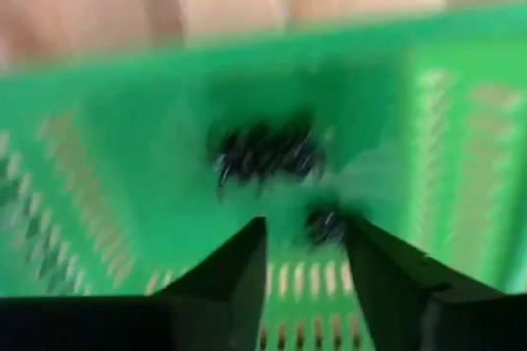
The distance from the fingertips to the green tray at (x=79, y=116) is 10 centimeters.
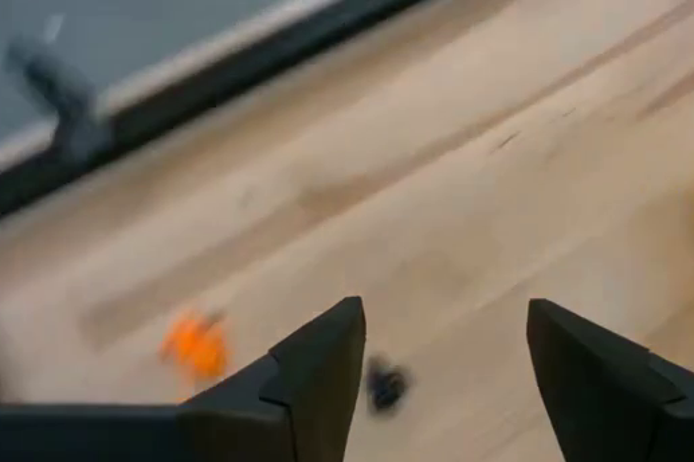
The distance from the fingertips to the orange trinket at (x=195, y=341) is 18 centimeters.
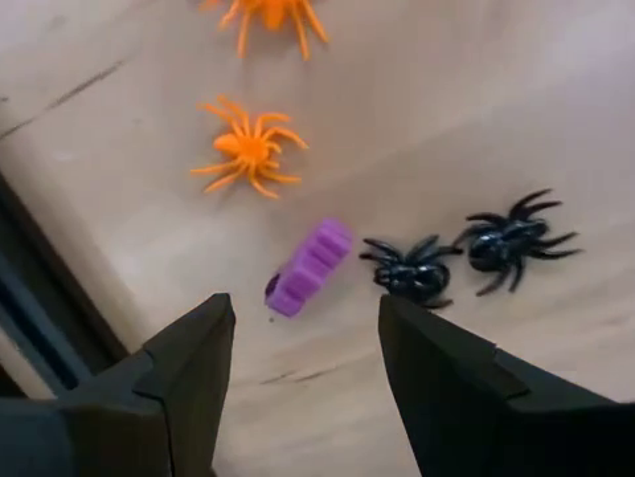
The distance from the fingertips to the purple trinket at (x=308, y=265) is 2 centimeters.
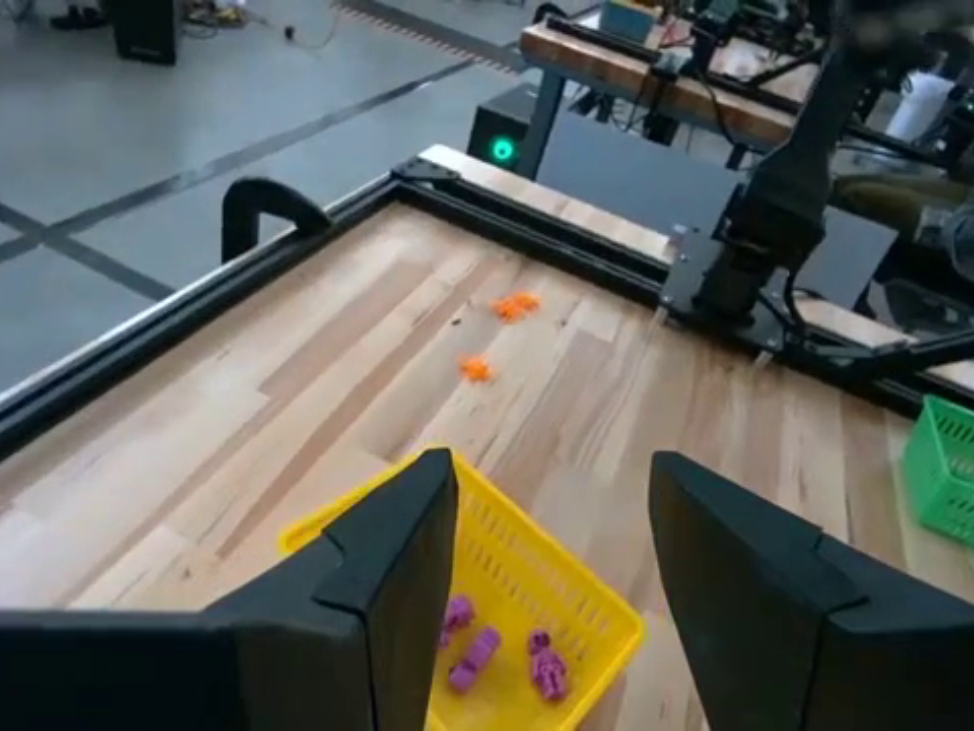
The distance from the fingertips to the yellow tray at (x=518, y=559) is 26 centimeters.
